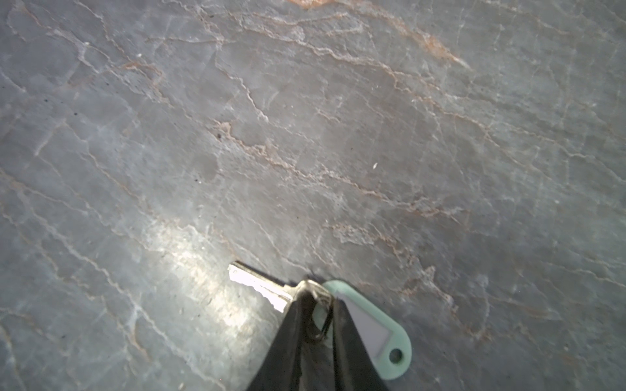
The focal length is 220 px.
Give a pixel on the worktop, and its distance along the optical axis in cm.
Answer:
(305,135), 12.0 cm

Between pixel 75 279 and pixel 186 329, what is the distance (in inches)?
2.31

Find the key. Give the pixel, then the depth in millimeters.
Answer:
[258,283], 103 millimeters

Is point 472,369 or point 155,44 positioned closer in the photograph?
point 472,369

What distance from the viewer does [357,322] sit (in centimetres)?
9.9

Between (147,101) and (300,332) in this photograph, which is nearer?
(300,332)

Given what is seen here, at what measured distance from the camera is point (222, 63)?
12.9 centimetres

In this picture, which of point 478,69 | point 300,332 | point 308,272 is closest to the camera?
point 300,332

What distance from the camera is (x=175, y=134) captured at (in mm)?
119

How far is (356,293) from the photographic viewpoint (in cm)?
10.3

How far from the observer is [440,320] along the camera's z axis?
0.101 meters

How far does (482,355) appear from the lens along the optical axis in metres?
0.098

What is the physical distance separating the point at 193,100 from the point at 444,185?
14.4 cm

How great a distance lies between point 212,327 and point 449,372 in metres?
0.107

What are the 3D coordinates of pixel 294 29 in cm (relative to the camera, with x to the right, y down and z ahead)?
(-1.3, -9.1, 13.4)

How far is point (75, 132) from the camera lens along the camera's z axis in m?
0.119

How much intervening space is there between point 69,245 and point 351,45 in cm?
17.9

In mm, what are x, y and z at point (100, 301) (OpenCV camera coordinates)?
(-100, 49, 102)

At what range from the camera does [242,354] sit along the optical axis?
0.319 ft
